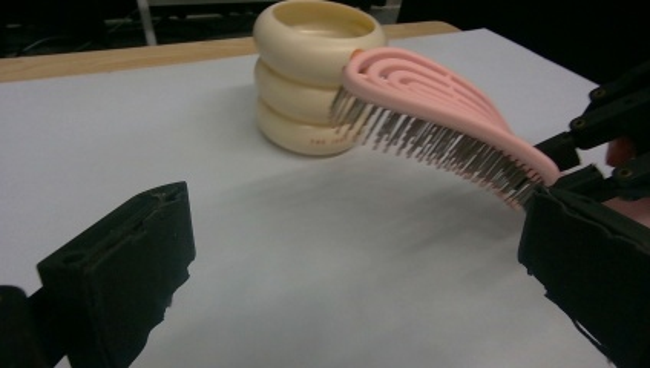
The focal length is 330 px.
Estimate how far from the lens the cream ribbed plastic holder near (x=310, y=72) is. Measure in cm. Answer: 23 cm
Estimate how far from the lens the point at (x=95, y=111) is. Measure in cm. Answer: 29 cm
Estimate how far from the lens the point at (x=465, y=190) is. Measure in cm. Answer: 28 cm
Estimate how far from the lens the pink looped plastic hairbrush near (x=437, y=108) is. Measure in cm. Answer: 13 cm
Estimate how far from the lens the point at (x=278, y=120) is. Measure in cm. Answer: 27 cm
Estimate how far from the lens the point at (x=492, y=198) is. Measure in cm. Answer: 28 cm
